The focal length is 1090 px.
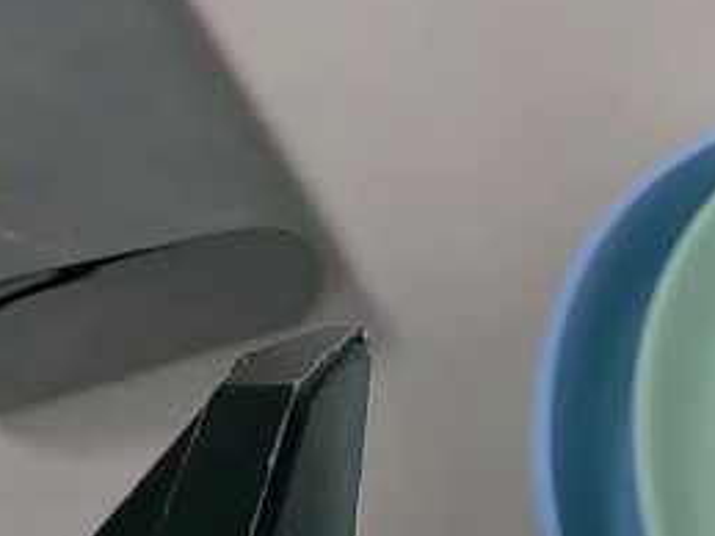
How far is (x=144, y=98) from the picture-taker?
0.200 m

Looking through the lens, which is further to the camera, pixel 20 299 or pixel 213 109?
pixel 213 109

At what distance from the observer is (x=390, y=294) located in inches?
8.16

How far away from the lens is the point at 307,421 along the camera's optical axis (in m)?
0.079

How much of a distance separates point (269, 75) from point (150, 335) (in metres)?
0.082

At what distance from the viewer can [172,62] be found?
0.209 metres

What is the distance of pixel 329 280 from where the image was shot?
0.209 metres

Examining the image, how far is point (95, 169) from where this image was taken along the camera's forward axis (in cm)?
18.5

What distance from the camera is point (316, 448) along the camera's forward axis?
81mm

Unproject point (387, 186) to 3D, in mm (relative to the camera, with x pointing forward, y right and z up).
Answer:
(225, 7, 17)

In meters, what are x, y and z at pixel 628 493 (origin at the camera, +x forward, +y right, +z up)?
(0.142, 0.036, -0.030)

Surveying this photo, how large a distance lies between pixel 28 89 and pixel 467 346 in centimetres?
9.1

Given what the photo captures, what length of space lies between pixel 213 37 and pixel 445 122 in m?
0.058

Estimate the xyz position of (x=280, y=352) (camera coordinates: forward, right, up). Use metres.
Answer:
(0.094, -0.006, -0.007)

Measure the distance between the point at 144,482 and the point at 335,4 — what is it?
0.674ft

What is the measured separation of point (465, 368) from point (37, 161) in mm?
81

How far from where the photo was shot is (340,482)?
0.294 ft

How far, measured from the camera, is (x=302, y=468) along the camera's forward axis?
7.7cm

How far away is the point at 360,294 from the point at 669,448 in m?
0.073
